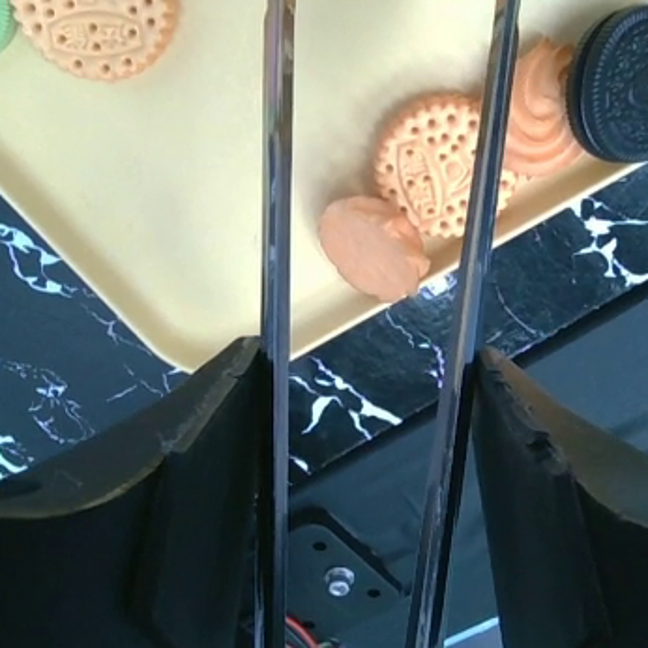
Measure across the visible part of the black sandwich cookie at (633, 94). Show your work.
True size: about 4.4 cm
Edges: (633, 8), (633, 162)
Size in the image = 162 - 8 = 154 px
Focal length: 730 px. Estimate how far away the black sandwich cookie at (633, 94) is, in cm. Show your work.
Distance from the camera = focal length * true size / size in the image = 730 * 4.4 / 154 = 20.9 cm
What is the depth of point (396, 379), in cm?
29.7
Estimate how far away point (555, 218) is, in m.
0.262
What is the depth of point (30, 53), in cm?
23.3
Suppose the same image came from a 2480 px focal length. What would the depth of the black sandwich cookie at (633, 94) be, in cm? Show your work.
Distance from the camera = focal length * true size / size in the image = 2480 * 4.4 / 154 = 70.9 cm
